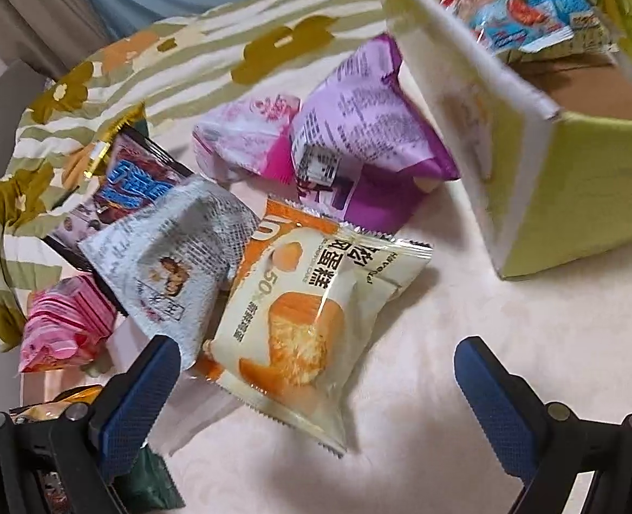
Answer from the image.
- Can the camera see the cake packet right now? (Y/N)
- Y
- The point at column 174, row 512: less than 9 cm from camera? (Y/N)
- N
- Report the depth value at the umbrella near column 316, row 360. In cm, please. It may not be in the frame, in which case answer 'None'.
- None
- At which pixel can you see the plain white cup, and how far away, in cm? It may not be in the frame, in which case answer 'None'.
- None
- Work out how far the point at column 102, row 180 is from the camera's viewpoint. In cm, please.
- 22.1 cm
